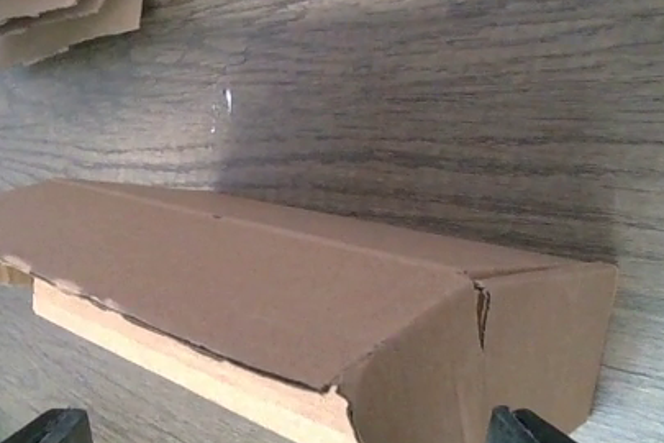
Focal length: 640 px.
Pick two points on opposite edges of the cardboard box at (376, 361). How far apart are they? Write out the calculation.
Real span ≈ 19.3 cm
Opposite edges: (34, 299), (590, 401)
Span in the image = √((590 − 34)² + (401 − 299)²) = 565 px
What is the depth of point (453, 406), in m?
0.120
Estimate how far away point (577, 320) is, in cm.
17.0
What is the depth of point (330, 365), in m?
0.100
